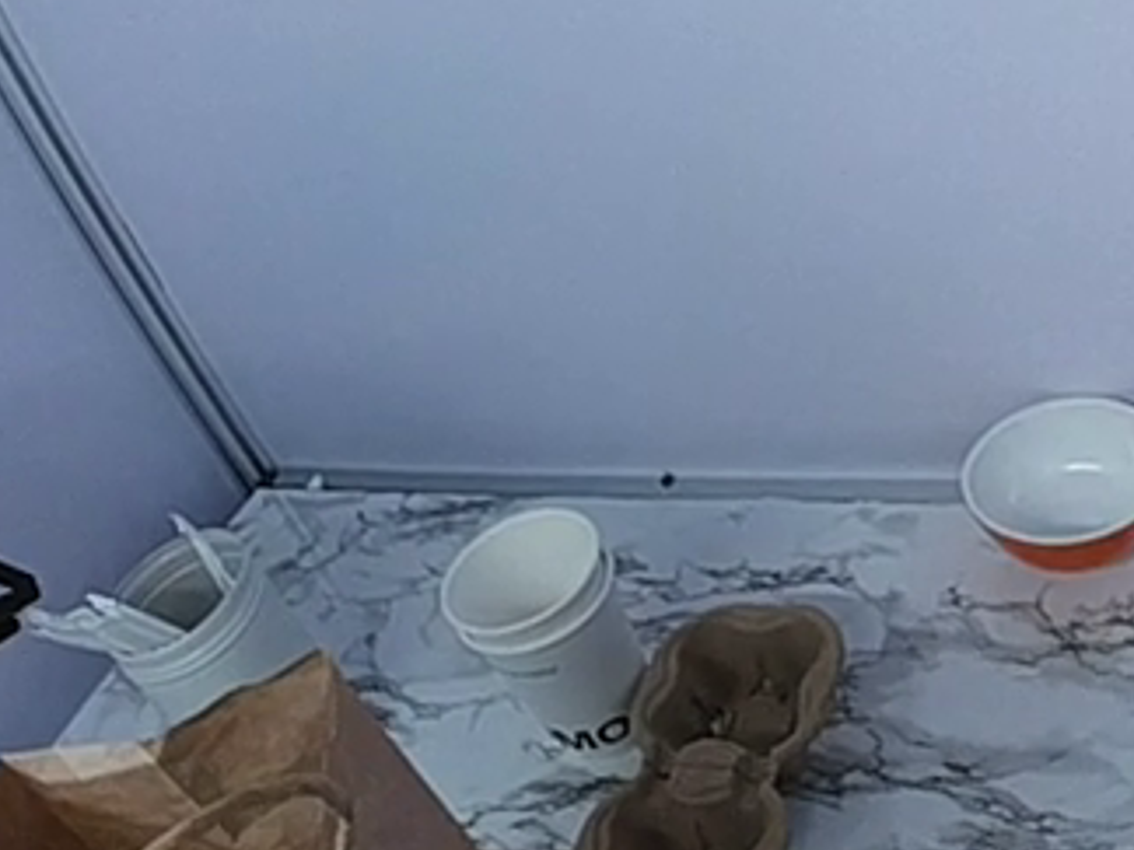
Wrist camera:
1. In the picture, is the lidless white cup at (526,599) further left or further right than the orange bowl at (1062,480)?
left
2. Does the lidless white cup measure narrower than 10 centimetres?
yes
